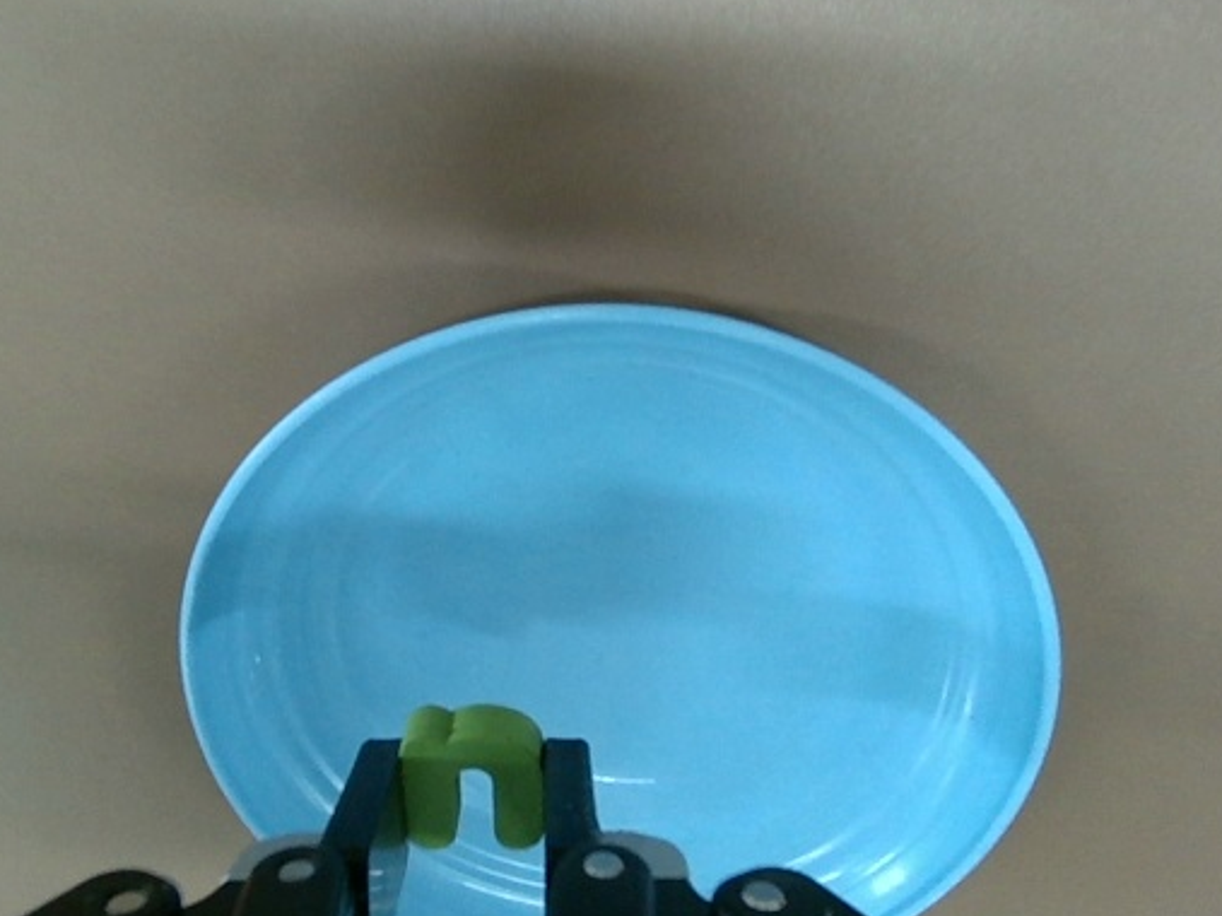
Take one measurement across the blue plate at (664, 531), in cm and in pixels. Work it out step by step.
Real size: about 18.5 cm
Opposite edges: (203, 534), (1059, 656)
Size in pixels = sqrt((1059 - 203)^2 + (656 - 534)^2) = 865 px
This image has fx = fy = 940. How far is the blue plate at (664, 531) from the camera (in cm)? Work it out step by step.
Depth = focal length * real size / size in pixels = 940 * 18.5 / 865 = 20.1 cm
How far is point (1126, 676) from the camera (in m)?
0.228
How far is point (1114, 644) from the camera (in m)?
0.224
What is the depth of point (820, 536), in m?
0.214
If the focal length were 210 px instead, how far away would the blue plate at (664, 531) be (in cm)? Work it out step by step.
Depth = focal length * real size / size in pixels = 210 * 18.5 / 865 = 4.5 cm
